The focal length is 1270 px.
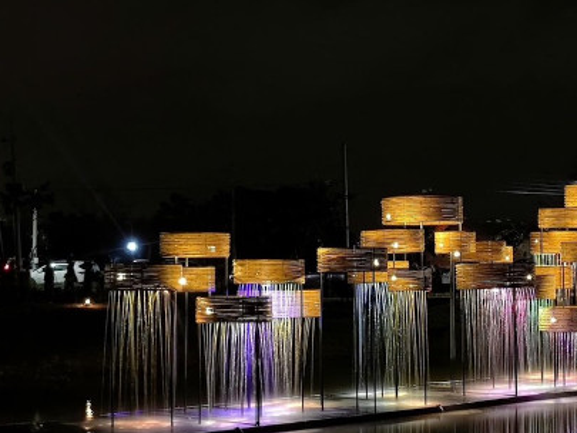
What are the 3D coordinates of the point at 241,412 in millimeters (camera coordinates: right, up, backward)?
(-698, -2889, -18719)

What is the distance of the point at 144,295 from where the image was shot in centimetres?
2204

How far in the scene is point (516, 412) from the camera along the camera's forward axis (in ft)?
64.2

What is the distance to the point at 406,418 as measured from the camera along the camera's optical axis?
746 inches

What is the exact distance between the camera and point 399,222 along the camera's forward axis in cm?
2062

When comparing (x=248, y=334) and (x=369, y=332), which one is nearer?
(x=248, y=334)

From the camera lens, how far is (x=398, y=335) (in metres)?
21.5

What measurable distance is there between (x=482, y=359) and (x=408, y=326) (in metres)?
3.19

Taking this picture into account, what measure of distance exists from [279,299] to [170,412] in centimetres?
230

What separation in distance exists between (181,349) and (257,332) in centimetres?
1282

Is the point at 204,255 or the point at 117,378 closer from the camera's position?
the point at 204,255

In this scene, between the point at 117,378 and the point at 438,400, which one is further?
the point at 117,378

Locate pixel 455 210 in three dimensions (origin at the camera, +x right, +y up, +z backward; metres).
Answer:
(2.71, 0.11, -20.59)

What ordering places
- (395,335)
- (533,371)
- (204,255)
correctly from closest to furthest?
(204,255) → (395,335) → (533,371)

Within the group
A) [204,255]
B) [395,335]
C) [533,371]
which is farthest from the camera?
[533,371]

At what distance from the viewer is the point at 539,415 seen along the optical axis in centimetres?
1908

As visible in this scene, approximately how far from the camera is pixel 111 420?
55.4 feet

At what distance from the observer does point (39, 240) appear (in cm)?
6740

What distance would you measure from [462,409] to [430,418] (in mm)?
1056

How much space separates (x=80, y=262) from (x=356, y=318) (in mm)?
38142

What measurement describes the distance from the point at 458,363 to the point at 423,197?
9.16 metres

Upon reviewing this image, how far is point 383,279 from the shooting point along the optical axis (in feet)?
67.3

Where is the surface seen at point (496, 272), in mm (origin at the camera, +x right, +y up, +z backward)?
(3309, -890, -20094)
